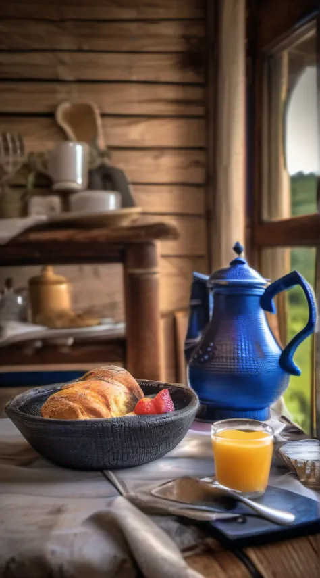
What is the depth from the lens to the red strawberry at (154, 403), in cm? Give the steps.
Edges: (134, 413), (171, 398)
Actual size across the view ≈ 5.0 cm
Size in the image = √((171 - 134)² + (413 - 398)²) = 40 px
Focal length ≈ 540 px
Depth = focal length × actual size / size in the image = 540 × 5.0 / 40 = 67.5 cm
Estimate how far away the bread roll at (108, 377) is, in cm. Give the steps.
Edges: (83, 375), (144, 395)
Actual size across the view ≈ 9.0 cm
Size in the image = √((144 - 83)² + (395 - 375)²) = 64 px
Depth = focal length × actual size / size in the image = 540 × 9.0 / 64 = 75.9 cm
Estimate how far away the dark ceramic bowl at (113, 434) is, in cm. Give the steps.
Edges: (7, 416), (198, 407)
Actual size across the view ≈ 22.0 cm
Size in the image = √((198 - 7)² + (416 - 407)²) = 191 px
Depth = focal length × actual size / size in the image = 540 × 22.0 / 191 = 62.2 cm
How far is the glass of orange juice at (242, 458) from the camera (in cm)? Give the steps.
Edges: (247, 419), (247, 497)
Actual size across the view ≈ 8.9 cm
Size in the image = 497 - 419 = 78 px
Depth = focal length × actual size / size in the image = 540 × 8.9 / 78 = 61.6 cm
